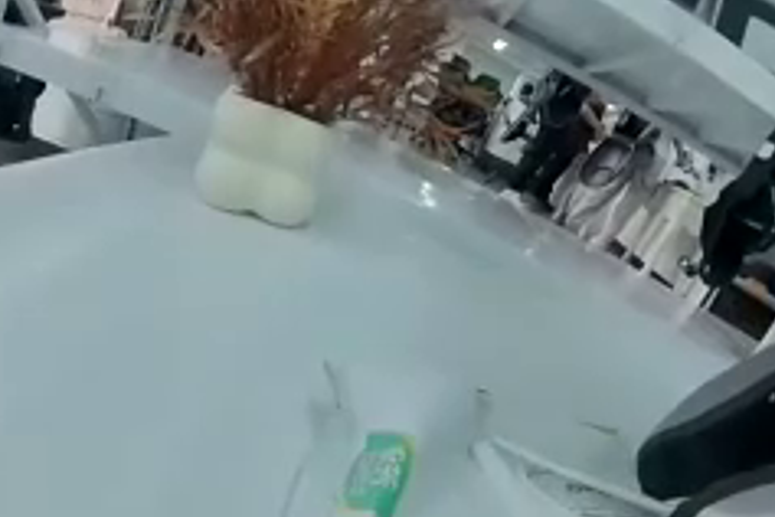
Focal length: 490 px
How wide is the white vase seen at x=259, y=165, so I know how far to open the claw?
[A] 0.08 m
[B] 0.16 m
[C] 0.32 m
[A]
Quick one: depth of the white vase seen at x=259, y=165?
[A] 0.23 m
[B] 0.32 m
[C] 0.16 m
[B]
